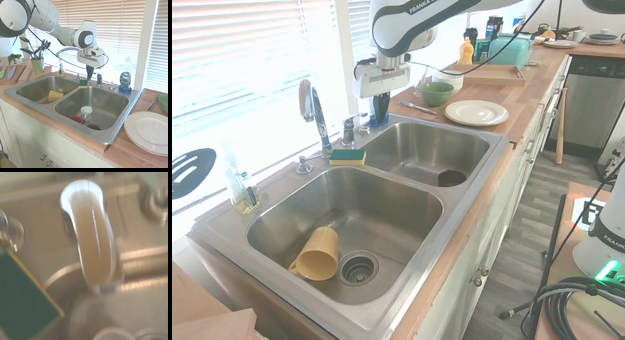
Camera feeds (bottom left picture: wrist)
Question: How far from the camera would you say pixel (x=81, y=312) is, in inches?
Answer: ~17.7 in

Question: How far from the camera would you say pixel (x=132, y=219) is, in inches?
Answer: ~11.6 in

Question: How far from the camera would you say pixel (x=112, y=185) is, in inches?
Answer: ~12.0 in

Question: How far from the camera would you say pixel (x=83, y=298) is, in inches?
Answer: ~17.1 in

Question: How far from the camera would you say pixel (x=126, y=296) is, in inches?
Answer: ~17.9 in

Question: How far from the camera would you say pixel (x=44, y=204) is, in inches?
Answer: ~11.8 in

